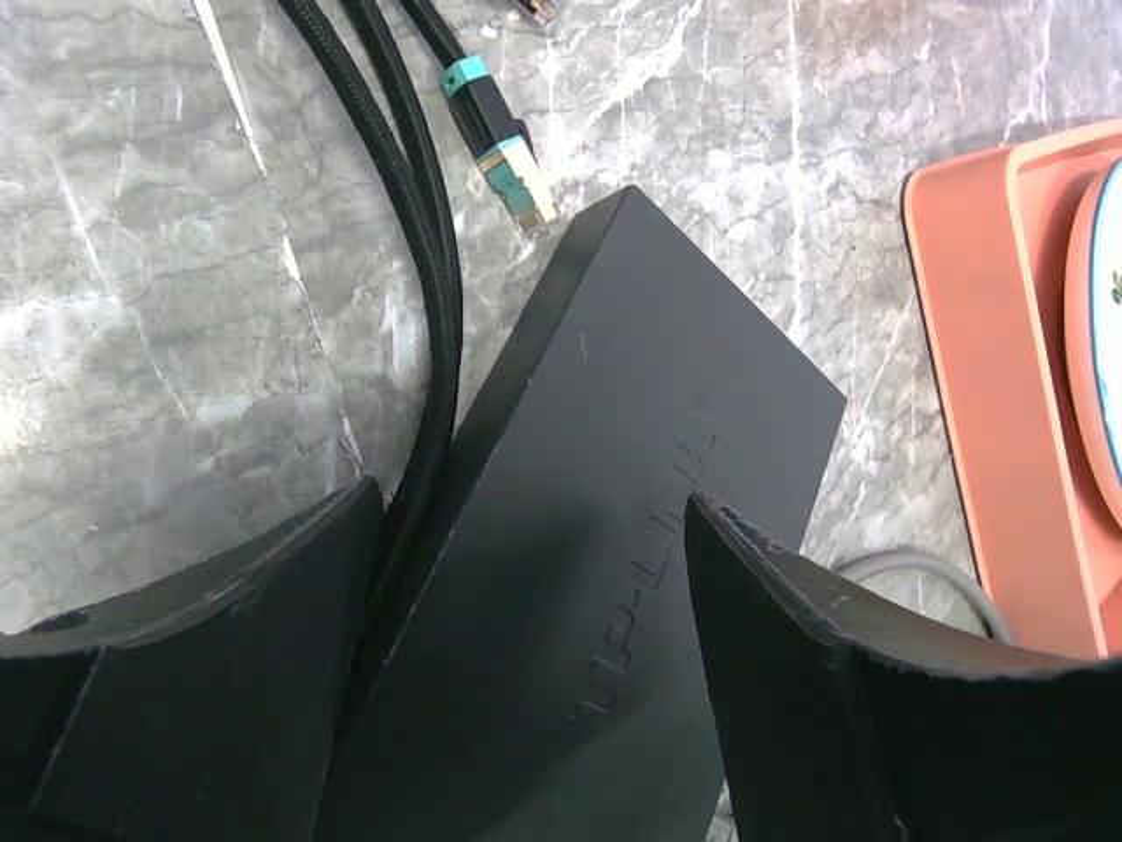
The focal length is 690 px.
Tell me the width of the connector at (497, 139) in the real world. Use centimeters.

1.5cm

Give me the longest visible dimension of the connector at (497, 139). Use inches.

1.7in

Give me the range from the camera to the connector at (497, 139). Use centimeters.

16.8cm

